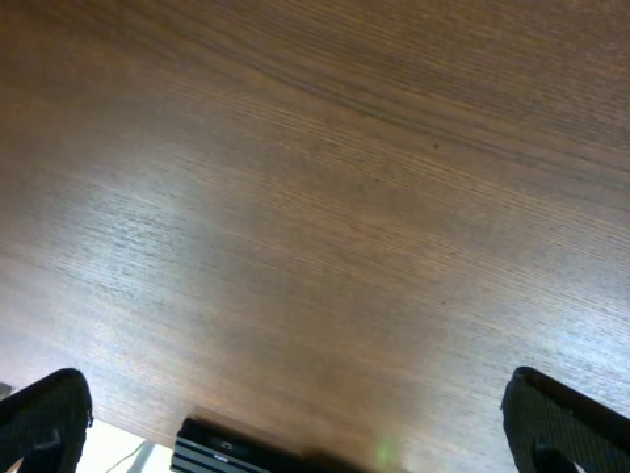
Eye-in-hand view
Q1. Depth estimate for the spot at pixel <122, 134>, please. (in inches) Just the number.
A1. 11.1

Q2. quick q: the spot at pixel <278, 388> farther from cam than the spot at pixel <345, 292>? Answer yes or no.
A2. Yes

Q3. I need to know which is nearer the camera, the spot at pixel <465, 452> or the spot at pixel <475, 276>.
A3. spot at pixel <475, 276>

